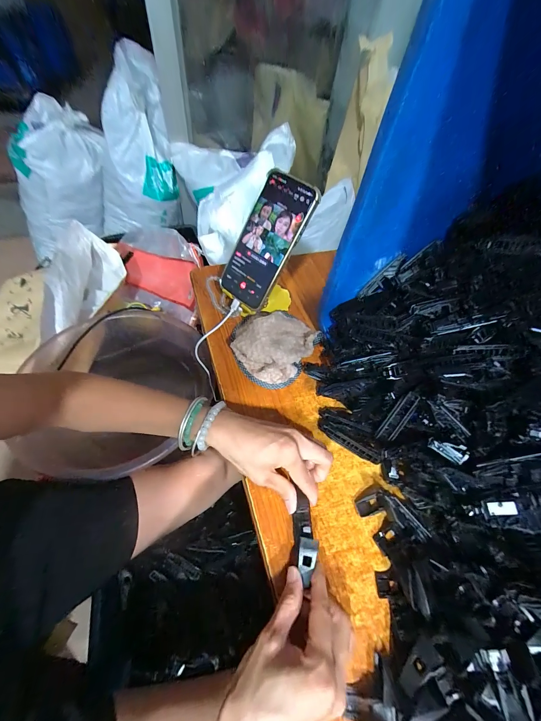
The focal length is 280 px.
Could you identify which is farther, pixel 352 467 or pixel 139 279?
pixel 139 279

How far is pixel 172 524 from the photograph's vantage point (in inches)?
17.33

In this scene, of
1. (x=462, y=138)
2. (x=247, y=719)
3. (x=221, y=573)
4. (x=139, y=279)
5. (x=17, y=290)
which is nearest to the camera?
(x=247, y=719)

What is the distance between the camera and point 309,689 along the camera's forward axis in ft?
0.589

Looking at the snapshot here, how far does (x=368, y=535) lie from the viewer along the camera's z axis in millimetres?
291

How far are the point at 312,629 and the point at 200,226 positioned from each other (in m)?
0.732

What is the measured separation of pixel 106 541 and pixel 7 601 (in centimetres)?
10.9

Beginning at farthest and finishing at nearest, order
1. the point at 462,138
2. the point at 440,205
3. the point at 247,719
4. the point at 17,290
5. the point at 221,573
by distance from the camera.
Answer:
the point at 17,290 > the point at 221,573 > the point at 440,205 > the point at 462,138 > the point at 247,719

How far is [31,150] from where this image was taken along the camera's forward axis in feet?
2.889

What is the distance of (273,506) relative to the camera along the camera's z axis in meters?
0.296

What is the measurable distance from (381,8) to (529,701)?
1743 millimetres

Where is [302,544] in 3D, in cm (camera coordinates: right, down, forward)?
(3.0, 17.2, 25.8)

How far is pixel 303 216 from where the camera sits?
34.4 centimetres

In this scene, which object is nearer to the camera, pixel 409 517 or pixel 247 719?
pixel 247 719

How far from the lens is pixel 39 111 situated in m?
0.899

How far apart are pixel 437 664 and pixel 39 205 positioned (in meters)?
1.444

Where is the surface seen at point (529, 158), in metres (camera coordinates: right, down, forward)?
(0.289, -0.226, 0.308)

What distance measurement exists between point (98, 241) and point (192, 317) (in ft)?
1.164

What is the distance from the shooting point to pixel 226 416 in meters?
0.295

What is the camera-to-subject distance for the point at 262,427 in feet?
0.935

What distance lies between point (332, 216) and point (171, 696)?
896 millimetres

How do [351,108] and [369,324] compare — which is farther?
[351,108]

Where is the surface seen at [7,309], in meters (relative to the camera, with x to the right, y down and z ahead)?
(-0.689, -0.133, 0.722)
